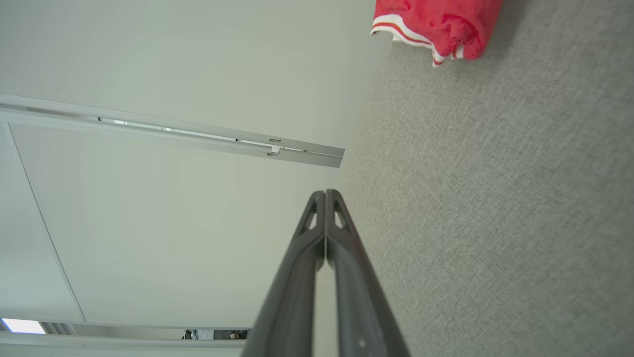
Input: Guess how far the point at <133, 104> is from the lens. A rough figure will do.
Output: 67 centimeters
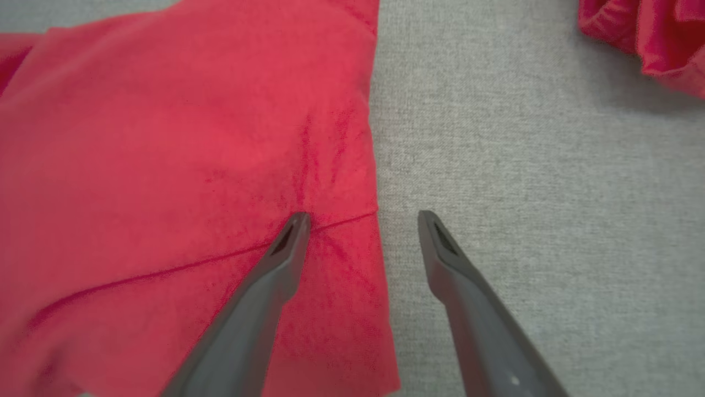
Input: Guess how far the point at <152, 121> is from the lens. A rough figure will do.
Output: 11 centimeters
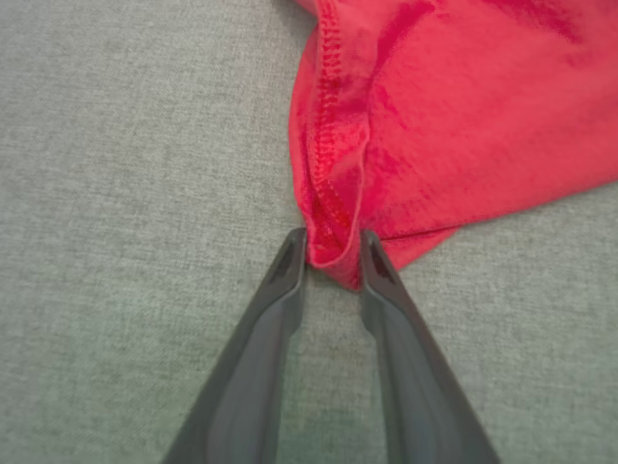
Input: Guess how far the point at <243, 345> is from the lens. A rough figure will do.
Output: 7 centimeters
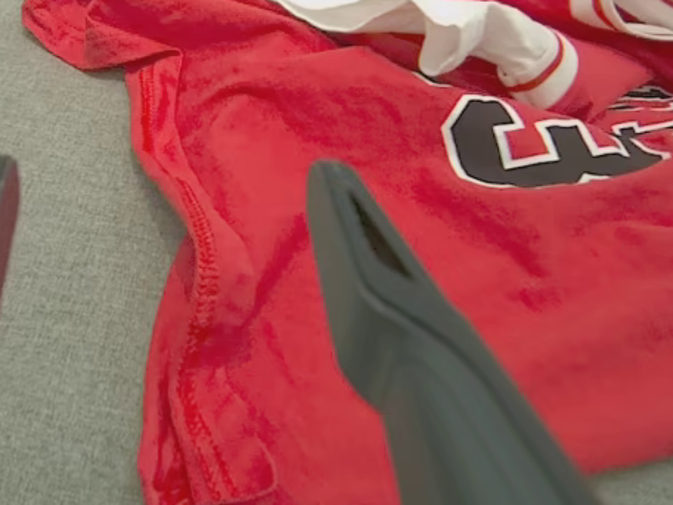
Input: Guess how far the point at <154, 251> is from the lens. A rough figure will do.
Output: 24 centimeters
